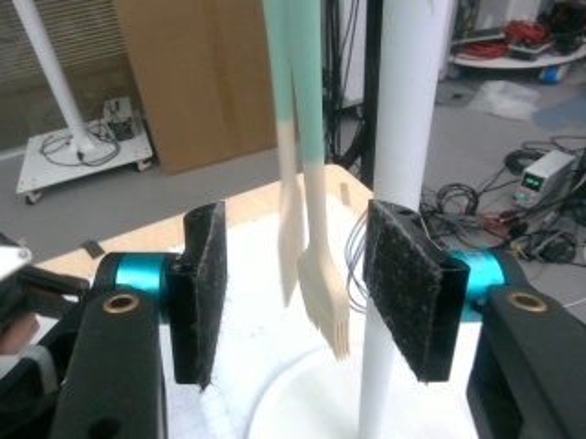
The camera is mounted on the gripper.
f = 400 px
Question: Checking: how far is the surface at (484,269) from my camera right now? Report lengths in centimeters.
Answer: 8.2 centimeters

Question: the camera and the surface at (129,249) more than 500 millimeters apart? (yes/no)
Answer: Yes

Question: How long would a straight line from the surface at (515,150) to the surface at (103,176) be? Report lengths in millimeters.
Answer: 1973 millimeters

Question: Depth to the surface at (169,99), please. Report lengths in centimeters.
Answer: 171.3 centimeters

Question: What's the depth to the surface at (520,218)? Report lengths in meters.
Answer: 1.475 meters

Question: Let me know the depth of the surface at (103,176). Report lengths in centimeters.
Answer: 196.1 centimeters

